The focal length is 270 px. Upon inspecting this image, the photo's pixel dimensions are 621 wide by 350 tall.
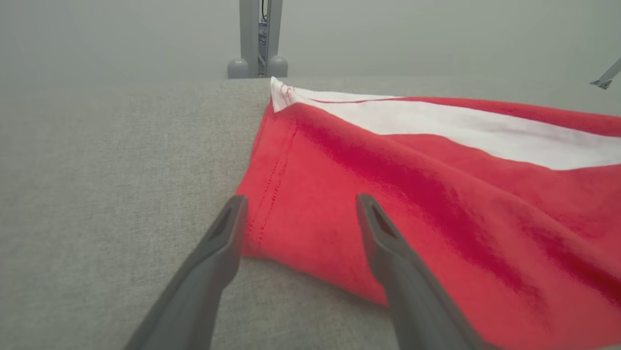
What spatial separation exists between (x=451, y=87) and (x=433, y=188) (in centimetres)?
20.5

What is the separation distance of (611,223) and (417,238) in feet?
0.411

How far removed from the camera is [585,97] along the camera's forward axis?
0.348 meters

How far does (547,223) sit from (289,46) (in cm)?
49.9

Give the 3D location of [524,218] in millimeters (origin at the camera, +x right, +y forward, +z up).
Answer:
(109, 136, -22)

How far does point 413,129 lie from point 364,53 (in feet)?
1.430

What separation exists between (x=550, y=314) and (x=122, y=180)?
224 mm

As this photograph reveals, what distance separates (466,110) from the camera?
0.202m

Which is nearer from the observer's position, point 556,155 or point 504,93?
point 556,155

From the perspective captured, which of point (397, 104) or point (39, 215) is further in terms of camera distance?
point (397, 104)

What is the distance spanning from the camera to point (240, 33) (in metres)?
0.471

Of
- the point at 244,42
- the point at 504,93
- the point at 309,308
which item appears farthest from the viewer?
the point at 244,42

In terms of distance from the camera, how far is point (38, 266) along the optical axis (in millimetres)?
113

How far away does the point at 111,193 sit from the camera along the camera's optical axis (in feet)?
0.472

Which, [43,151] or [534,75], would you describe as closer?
[43,151]

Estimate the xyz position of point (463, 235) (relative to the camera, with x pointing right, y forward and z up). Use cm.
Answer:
(7.8, 13.7, -3.1)

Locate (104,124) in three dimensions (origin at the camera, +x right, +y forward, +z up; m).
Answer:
(-0.143, 0.184, 0.035)

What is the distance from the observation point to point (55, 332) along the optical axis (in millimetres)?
98

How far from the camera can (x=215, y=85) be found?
238 mm

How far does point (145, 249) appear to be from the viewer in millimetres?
126

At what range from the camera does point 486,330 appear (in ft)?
0.365

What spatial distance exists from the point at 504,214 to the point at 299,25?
1.562ft

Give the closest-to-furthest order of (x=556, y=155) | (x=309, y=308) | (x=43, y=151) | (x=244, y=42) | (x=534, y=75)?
1. (x=309, y=308)
2. (x=43, y=151)
3. (x=556, y=155)
4. (x=244, y=42)
5. (x=534, y=75)
